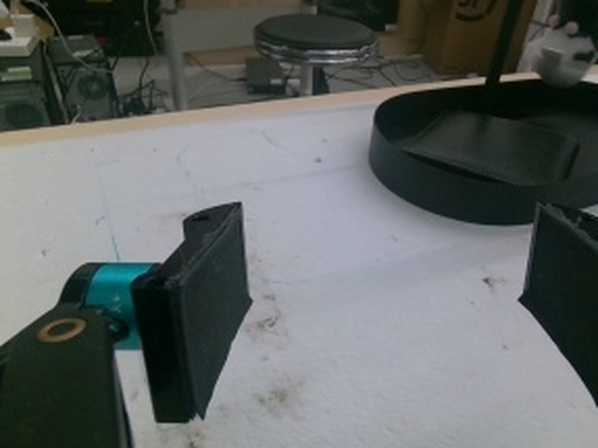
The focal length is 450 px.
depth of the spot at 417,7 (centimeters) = 266.3
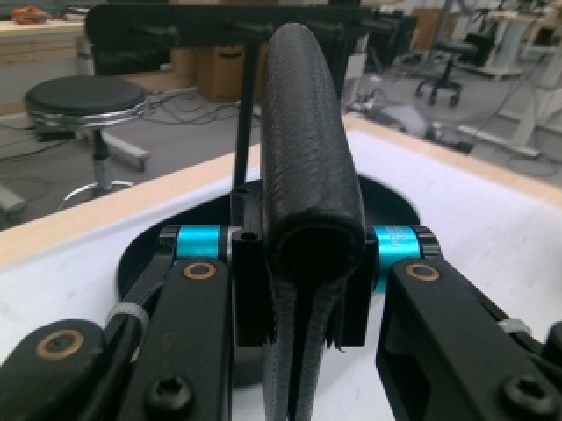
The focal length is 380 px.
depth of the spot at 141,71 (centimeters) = 251.4
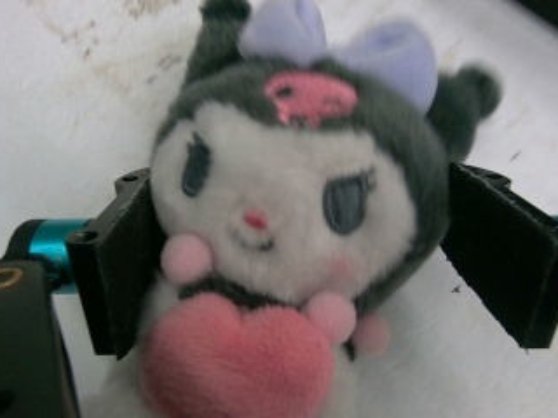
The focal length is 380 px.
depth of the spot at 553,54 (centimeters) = 14.7
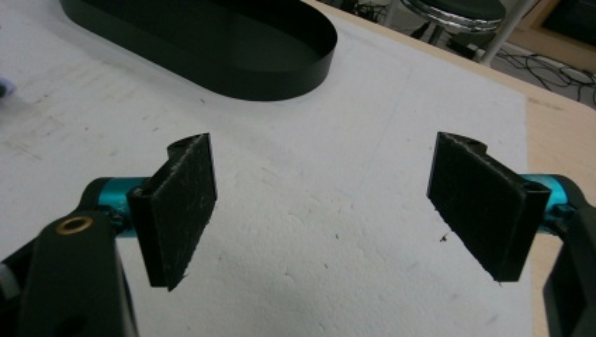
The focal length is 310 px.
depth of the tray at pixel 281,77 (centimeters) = 24.6
